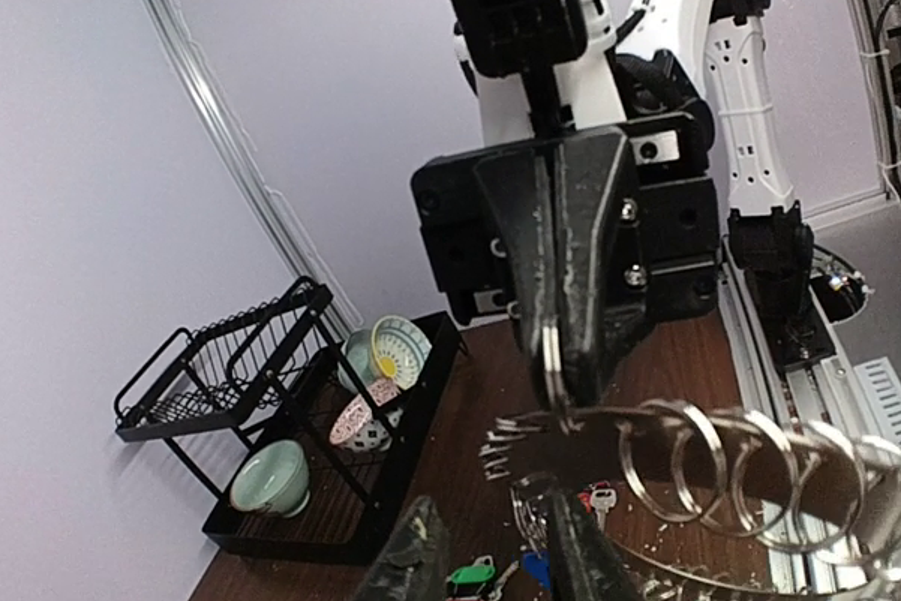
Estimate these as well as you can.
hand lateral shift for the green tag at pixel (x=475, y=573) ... Left 20 mm
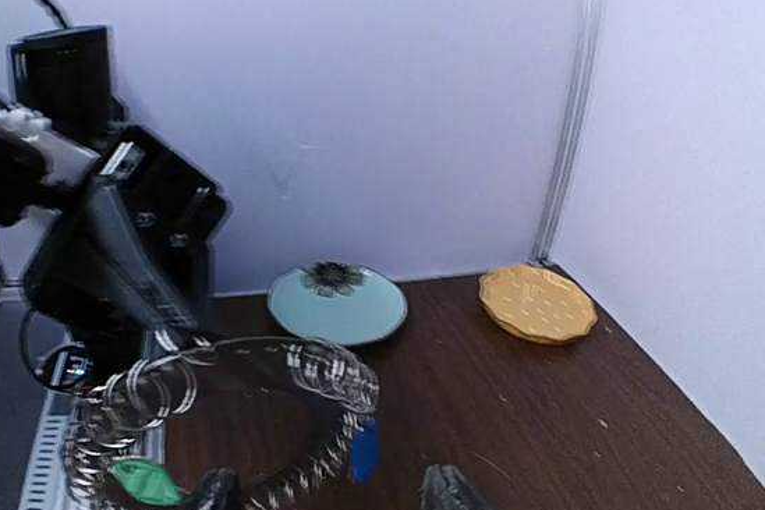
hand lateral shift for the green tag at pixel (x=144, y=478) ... Left 70 mm
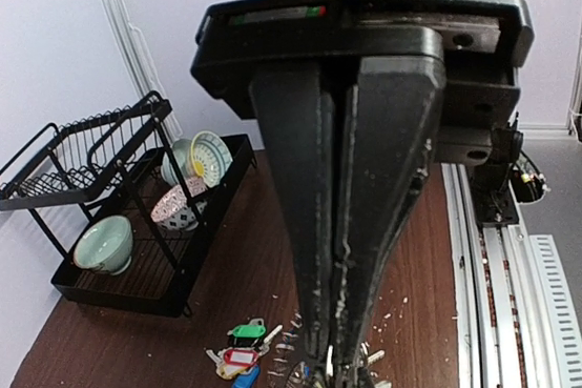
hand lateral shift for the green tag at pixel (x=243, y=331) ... Left 127 mm
